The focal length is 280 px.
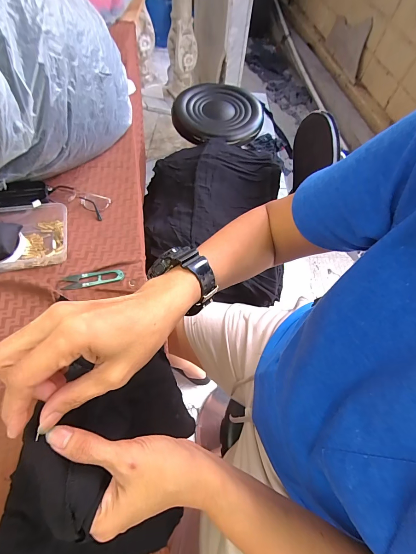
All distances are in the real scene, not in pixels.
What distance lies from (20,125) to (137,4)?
830 mm

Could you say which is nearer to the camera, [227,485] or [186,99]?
[227,485]

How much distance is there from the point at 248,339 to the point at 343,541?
31.3 cm

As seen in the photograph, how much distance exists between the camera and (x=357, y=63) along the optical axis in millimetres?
1882

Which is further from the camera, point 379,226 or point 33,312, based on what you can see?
point 33,312

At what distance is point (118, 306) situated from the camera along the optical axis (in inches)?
8.51

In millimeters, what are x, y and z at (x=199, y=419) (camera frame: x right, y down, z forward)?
(-34, 511, 970)

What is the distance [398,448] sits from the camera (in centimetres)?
22.4

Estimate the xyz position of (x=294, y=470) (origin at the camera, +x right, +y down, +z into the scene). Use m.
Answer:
(0.109, 0.249, 0.348)

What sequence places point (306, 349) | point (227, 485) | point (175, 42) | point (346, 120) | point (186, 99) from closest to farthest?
point (227, 485) → point (306, 349) → point (186, 99) → point (175, 42) → point (346, 120)

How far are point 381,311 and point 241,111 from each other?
954 millimetres

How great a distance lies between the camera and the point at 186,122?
3.109ft

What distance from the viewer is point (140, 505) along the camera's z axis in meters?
0.19

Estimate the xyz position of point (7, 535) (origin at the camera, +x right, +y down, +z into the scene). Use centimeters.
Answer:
(-22.3, 28.7, 29.2)

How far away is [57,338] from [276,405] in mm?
305

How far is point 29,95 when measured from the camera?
0.42 meters

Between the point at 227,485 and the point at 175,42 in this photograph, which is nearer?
the point at 227,485

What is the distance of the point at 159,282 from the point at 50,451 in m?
0.16

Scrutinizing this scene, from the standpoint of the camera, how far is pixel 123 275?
486 mm

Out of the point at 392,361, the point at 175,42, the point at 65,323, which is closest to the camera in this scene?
the point at 65,323

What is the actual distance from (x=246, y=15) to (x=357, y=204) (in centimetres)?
140.2

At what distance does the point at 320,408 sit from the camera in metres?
0.31

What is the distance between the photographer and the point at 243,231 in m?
0.34
